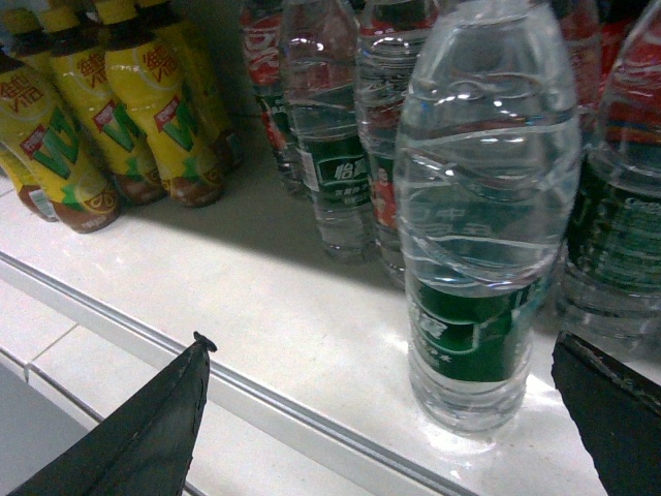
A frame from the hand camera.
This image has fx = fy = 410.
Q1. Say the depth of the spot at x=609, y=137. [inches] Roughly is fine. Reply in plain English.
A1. The spot at x=609, y=137 is at a depth of 7in.

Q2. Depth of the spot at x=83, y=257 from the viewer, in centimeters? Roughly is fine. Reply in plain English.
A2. Measured from the camera, the spot at x=83, y=257 is 43cm away.

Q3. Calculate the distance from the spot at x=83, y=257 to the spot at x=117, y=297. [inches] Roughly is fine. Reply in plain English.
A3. In the real scene, the spot at x=83, y=257 and the spot at x=117, y=297 are separated by 4in, point to point.

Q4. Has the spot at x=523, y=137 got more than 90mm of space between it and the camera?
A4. Yes

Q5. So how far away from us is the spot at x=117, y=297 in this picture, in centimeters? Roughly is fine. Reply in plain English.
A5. Measured from the camera, the spot at x=117, y=297 is 37cm away.

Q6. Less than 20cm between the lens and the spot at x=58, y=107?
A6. No

